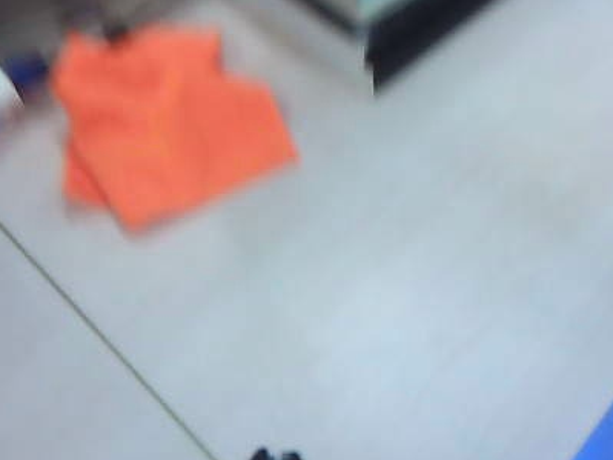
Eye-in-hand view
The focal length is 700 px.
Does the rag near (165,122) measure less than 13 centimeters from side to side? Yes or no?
No
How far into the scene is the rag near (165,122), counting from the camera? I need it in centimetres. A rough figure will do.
60 centimeters
